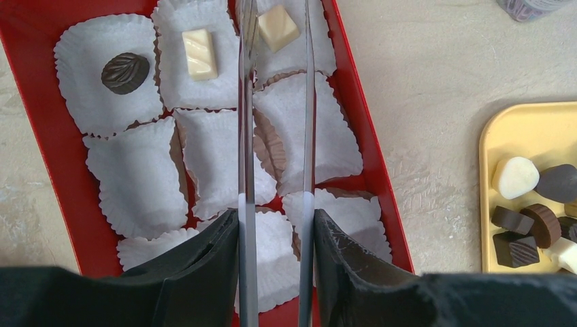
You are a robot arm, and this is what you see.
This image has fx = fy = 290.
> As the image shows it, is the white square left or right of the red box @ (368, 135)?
Left.
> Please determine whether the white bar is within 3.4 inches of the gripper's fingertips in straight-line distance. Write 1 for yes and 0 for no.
0
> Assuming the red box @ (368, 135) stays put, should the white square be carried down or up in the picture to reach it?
Down.
